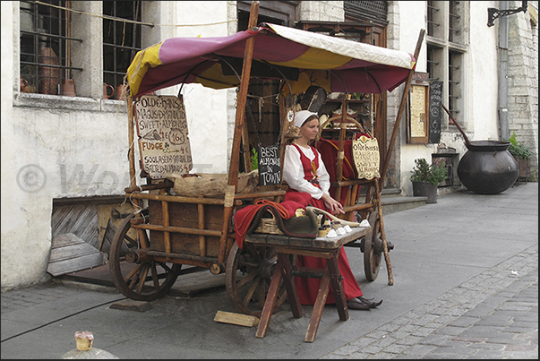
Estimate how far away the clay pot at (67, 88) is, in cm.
653.9
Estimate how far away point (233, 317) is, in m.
4.664
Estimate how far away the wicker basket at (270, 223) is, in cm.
437.5
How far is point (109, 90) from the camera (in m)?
7.016
